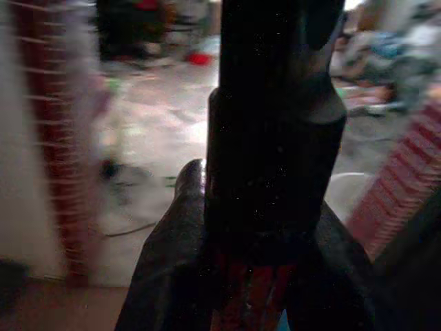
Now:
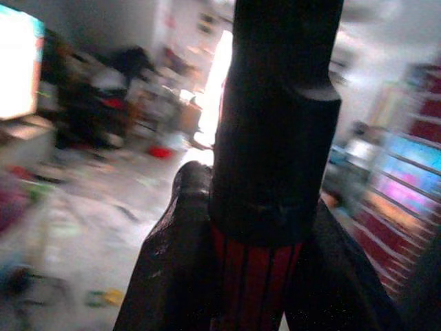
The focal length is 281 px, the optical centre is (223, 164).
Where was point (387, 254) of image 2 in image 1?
out of view
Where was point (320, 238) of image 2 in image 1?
on the gripper
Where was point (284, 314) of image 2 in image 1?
on the gripper
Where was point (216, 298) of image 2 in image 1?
on the gripper
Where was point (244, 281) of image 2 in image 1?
on the gripper
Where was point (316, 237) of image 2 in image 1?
on the gripper
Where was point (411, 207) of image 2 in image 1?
out of view
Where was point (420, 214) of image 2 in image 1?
out of view
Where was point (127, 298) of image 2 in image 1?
on the gripper
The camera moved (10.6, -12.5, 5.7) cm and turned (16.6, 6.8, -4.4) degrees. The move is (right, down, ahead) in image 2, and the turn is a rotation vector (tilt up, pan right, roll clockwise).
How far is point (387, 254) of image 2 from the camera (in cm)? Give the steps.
Match in image 1: out of view, so can't triangulate
Depth ≈ 62.8 cm
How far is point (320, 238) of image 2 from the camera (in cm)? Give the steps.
Match in image 1: it moves with the camera, so can't triangulate
Depth ≈ 6.1 cm
